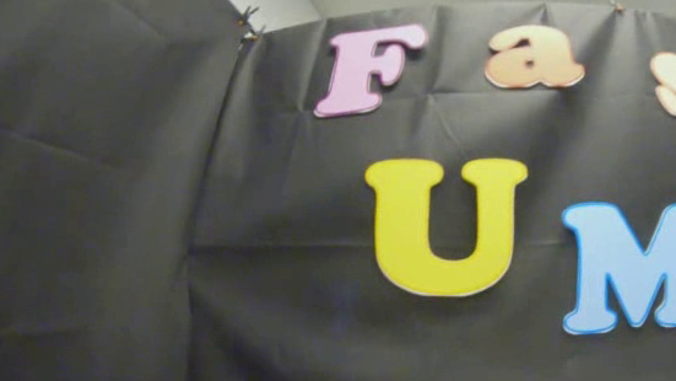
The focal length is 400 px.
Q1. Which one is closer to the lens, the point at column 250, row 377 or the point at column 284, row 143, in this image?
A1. The point at column 250, row 377.

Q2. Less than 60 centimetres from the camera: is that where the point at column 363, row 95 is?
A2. No.

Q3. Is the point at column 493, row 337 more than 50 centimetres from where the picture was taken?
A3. Yes.

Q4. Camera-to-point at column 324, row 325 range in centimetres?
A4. About 85.5 centimetres.

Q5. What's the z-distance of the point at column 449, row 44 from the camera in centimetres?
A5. About 102.5 centimetres.

